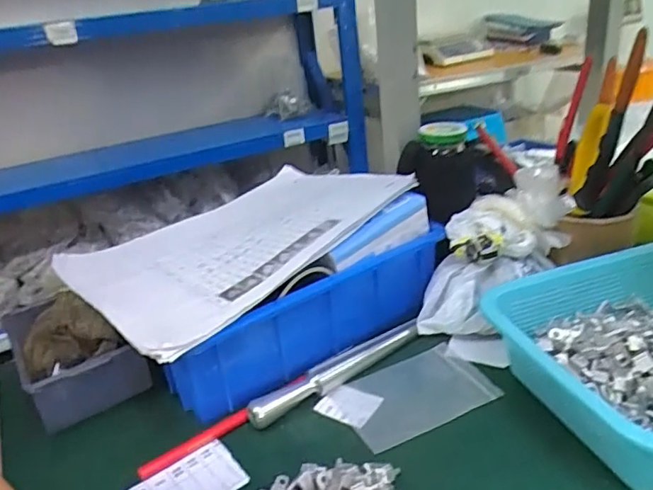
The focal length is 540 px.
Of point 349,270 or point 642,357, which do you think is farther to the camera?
point 349,270

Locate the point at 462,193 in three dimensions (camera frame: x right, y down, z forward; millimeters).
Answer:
(135, -51, 536)

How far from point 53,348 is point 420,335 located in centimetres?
32.4

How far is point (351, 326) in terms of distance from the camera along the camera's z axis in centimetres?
49.3

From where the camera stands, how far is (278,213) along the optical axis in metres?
0.582

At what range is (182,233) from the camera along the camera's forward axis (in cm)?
57.2

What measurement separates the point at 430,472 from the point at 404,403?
70 millimetres

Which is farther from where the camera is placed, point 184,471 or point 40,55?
point 40,55

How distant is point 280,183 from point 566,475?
1.421ft

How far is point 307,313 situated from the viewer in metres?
0.461

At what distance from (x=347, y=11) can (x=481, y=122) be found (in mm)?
767

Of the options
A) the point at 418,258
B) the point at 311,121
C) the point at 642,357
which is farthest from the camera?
the point at 311,121

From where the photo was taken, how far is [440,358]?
48.3 cm

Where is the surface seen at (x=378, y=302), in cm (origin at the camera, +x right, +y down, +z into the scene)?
(4.8, 5.2, 49.7)

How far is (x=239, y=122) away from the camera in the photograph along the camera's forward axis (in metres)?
2.360

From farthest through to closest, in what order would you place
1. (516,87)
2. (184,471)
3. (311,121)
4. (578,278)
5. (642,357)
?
(516,87) → (311,121) → (578,278) → (184,471) → (642,357)

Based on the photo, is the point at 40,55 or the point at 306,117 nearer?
the point at 306,117

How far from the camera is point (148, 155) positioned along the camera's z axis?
6.547 ft

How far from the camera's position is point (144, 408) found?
0.468 metres

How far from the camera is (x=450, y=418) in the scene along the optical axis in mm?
421

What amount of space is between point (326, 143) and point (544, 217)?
63.03 inches

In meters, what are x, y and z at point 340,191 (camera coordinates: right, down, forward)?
(0.015, -0.058, 0.587)

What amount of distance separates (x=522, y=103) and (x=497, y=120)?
448 millimetres
